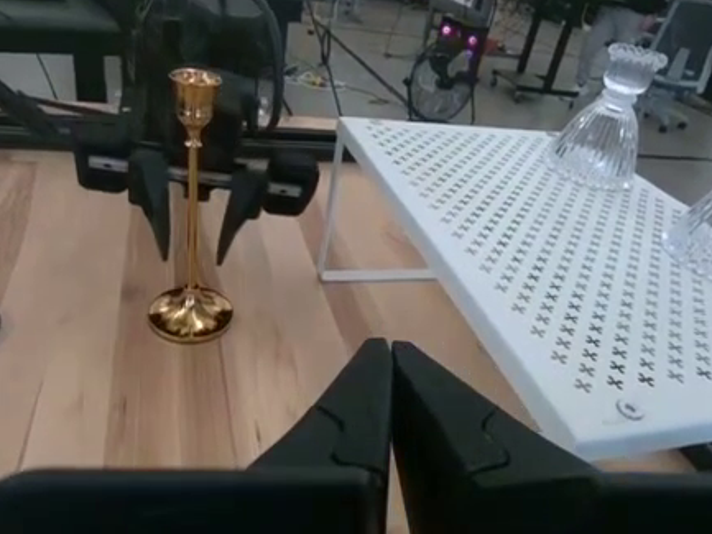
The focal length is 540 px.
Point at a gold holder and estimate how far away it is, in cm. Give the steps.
Position in the image: (191, 311)
Opposite edges: (190, 68), (190, 342)
Size in pixels = 342 - 68 = 274 px
True size ≈ 19.6 cm
Depth = focal length * true size / size in pixels = 540 * 19.6 / 274 = 38.6 cm
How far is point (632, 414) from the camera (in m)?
0.193
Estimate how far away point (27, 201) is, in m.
0.530
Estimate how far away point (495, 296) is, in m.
0.245
